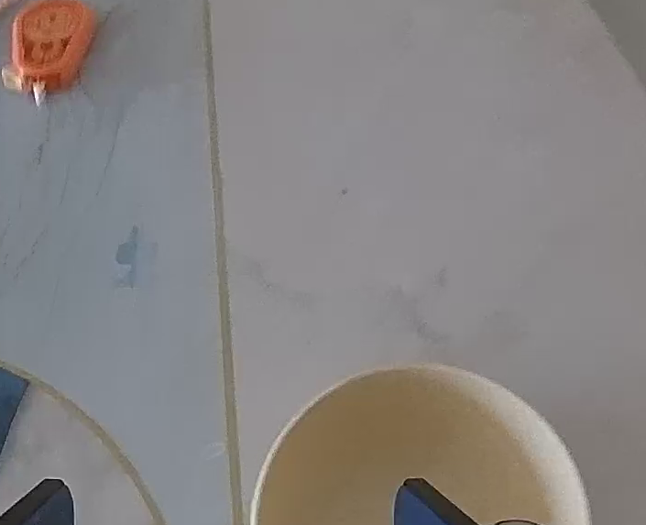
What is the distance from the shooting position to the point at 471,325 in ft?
1.014

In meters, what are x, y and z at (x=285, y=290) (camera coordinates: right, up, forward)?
(-0.017, -0.013, 0.304)

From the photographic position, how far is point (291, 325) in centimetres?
29.4

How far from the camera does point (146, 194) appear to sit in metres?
0.325

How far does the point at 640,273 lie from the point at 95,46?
34.1 cm

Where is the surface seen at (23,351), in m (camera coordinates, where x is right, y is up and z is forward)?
(-0.124, -0.036, 0.265)

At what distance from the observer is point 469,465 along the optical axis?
22.5 centimetres

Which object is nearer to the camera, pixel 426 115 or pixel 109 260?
pixel 109 260

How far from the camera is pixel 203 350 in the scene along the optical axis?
280 millimetres

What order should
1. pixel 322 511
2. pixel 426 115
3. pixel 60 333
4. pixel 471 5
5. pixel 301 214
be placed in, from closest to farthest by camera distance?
pixel 322 511 → pixel 60 333 → pixel 301 214 → pixel 426 115 → pixel 471 5

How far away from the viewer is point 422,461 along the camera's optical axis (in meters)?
0.227

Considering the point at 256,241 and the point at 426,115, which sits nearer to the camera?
the point at 256,241

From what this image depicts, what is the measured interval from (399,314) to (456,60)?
207mm

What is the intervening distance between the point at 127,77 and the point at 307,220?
0.142 m

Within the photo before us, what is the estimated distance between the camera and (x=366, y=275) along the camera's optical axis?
0.316 m

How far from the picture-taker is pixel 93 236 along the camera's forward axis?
0.305 meters

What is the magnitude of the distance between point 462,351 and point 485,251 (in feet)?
0.200

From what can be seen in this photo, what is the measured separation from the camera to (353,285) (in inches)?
12.27

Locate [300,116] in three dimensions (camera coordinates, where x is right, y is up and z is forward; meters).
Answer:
(-0.012, 0.080, 0.373)

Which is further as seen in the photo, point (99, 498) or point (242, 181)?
point (242, 181)

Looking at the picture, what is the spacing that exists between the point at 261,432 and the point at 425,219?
0.462ft

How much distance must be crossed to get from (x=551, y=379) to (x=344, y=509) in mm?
134

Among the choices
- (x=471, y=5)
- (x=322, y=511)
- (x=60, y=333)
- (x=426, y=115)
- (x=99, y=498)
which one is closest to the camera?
(x=322, y=511)
